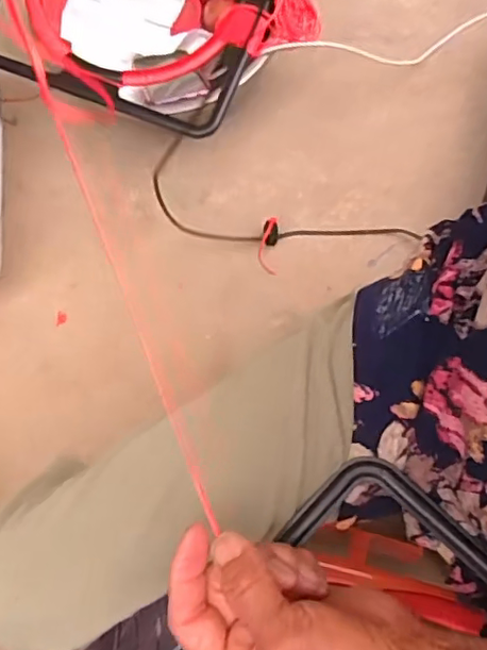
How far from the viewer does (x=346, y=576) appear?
0.443 m

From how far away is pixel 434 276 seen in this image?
42.0 cm

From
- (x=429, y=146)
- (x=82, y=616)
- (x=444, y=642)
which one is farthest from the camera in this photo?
(x=429, y=146)

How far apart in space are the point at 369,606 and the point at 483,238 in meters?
0.259

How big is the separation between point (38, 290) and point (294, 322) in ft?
1.124

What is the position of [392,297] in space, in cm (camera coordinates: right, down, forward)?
(10.5, -1.9, 41.8)

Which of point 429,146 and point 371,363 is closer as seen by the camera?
point 371,363

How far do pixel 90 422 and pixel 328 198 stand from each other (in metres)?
0.439

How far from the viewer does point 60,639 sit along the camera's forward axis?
36.3 centimetres

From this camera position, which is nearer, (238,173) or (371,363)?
(371,363)

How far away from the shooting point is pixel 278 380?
41.3cm

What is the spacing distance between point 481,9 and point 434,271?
61.6 cm

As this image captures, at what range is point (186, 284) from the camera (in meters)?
0.816

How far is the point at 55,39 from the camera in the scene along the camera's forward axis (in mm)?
774

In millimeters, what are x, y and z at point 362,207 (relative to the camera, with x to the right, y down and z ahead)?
(163, -158, 818)

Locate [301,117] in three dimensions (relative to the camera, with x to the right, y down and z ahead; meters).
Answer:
(0.083, -0.285, 0.845)

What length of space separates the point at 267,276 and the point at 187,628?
578 mm

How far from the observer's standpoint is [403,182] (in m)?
0.813

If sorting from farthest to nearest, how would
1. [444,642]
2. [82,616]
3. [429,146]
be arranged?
[429,146] → [82,616] → [444,642]

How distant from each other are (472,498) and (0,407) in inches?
25.92

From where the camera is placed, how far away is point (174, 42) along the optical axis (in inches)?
34.08

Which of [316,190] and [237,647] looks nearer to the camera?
[237,647]

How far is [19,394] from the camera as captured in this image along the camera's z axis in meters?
0.822
